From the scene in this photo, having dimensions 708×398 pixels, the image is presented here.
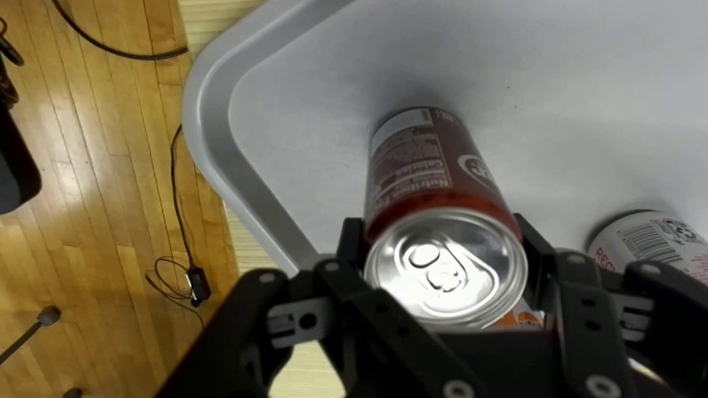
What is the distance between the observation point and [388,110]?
215 mm

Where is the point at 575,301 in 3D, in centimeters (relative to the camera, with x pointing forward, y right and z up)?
(9.8, 5.3, -2.5)

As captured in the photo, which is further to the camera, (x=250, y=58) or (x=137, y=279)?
(x=137, y=279)

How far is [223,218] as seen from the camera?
44.75 inches

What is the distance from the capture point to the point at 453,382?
0.072 meters

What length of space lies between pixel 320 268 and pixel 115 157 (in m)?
1.147

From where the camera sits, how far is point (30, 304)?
1399mm

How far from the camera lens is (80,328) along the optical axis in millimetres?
1437

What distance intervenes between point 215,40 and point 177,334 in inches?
56.16

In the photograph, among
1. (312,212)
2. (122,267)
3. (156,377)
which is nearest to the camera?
(312,212)

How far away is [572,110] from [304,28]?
0.139 meters

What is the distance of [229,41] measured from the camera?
0.610 ft

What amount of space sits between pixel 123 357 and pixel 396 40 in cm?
169.4

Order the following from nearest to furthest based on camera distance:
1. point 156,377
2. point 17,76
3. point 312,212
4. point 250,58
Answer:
1. point 250,58
2. point 312,212
3. point 17,76
4. point 156,377

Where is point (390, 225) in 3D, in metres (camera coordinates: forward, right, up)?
(0.133, 0.011, -0.009)

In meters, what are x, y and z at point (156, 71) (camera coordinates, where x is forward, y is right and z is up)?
(0.950, -0.468, 0.299)

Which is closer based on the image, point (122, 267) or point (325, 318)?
point (325, 318)

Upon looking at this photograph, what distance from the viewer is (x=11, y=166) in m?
0.193

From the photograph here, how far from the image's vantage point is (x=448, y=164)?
0.491ft

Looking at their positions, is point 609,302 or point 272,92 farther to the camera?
point 272,92

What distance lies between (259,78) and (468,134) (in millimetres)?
108

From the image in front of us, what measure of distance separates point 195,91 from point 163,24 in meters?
0.852

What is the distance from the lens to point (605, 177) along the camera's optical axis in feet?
0.728
